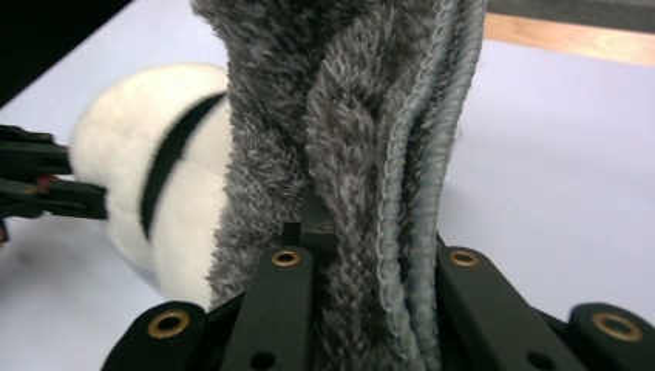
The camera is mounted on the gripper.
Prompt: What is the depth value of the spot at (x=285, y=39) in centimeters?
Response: From where the picture was taken, the spot at (x=285, y=39) is about 9.7 cm away.

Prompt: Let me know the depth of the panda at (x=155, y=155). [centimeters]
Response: The depth at the panda at (x=155, y=155) is 18.9 cm.

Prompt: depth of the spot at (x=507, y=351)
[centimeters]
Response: Along the camera's viewing axis, the spot at (x=507, y=351) is 5.1 cm out.

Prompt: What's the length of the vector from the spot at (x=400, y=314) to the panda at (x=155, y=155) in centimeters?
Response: Going straight from the spot at (x=400, y=314) to the panda at (x=155, y=155) covers 17.0 cm.

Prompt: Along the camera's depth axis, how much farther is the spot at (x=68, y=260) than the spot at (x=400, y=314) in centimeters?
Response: The depth of the spot at (x=68, y=260) exceeds that of the spot at (x=400, y=314) by 21.3 cm.

